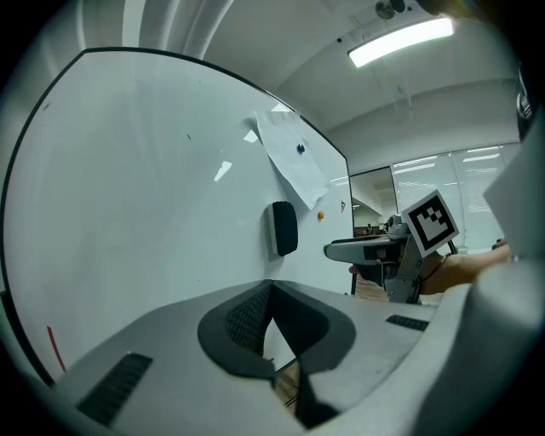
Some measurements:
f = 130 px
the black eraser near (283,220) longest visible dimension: 4.4 in
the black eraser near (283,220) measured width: 2.4 in
